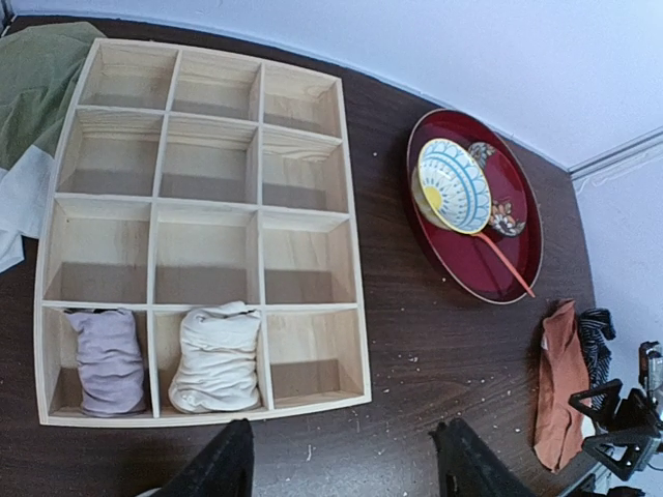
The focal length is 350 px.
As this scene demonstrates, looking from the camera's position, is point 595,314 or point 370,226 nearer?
point 370,226

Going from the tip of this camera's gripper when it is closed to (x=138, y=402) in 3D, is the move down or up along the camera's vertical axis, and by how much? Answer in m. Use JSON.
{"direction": "down", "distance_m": 0.054}

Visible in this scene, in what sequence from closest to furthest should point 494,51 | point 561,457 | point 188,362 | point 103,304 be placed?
point 103,304, point 188,362, point 494,51, point 561,457

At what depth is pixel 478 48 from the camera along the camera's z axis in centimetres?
42.0

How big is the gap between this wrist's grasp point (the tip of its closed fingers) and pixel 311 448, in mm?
246

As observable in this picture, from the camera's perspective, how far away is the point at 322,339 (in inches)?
13.06

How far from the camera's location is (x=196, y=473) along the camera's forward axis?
6.4 centimetres

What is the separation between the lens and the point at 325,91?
1.220 ft

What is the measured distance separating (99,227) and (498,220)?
511 mm

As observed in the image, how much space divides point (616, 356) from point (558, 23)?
74.9 centimetres

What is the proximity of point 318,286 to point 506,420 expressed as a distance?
0.346 meters

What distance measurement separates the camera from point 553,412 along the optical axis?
45.9 centimetres

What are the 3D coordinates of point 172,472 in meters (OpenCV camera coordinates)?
(-0.145, 0.183, 0.236)

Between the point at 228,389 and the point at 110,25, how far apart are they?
0.437m

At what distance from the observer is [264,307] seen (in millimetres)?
266

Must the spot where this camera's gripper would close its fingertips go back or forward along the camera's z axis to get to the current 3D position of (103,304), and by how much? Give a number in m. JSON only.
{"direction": "forward", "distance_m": 0.114}

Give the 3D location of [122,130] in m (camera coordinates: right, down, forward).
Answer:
(-0.204, -0.119, 0.267)

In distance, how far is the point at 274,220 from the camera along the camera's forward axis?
12.24 inches

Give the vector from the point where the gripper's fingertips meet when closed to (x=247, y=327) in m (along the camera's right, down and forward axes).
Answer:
(-0.072, -0.001, 0.158)

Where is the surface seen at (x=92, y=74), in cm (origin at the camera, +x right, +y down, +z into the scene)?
(-23.8, -17.7, 24.2)

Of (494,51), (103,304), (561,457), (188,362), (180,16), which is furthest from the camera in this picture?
(561,457)

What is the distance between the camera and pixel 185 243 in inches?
11.43

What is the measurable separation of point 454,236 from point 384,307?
154 mm

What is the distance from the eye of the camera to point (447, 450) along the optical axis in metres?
0.087

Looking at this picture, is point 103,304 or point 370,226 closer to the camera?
point 103,304

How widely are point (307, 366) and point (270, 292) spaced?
0.077m

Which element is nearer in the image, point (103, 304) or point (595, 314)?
point (103, 304)
